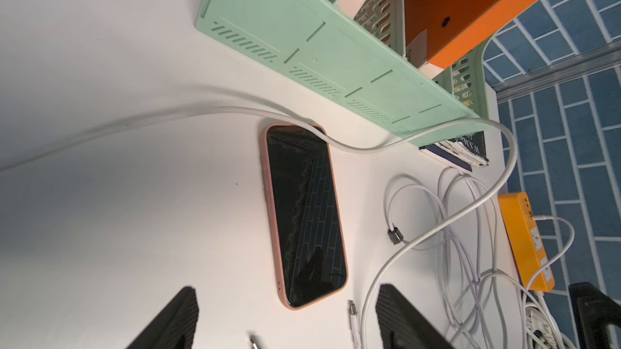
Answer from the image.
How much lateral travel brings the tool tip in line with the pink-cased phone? left 21mm
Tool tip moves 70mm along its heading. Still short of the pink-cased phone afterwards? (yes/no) yes
